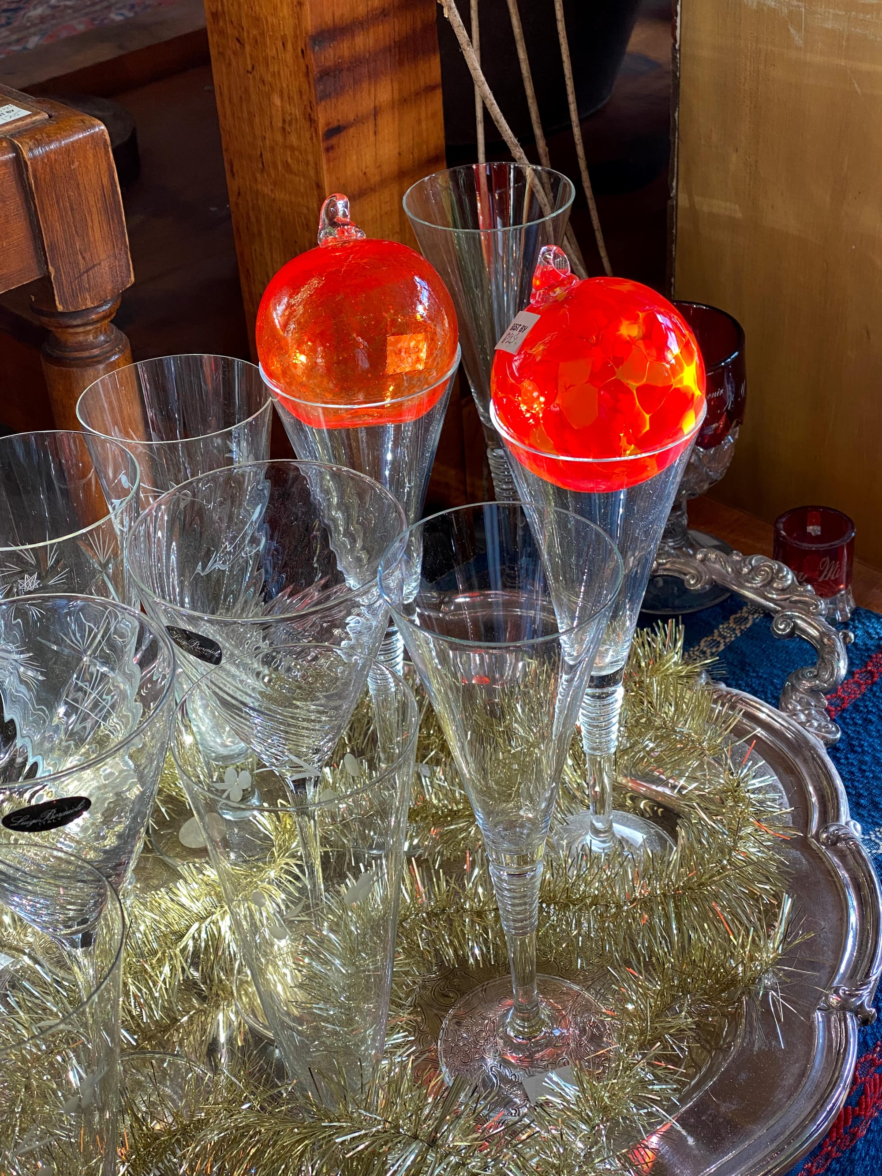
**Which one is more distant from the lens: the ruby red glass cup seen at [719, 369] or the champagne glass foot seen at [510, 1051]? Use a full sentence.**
In this photo, of the ruby red glass cup seen at [719, 369] and the champagne glass foot seen at [510, 1051], the more distant one is the ruby red glass cup.

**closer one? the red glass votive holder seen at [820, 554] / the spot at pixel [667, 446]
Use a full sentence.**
Of the red glass votive holder seen at [820, 554] and the spot at pixel [667, 446], nearest the camera position is the spot at pixel [667, 446].

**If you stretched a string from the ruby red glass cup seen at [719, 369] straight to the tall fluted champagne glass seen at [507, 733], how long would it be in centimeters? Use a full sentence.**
A string stretched from the ruby red glass cup seen at [719, 369] to the tall fluted champagne glass seen at [507, 733] would measure 39.7 centimeters.

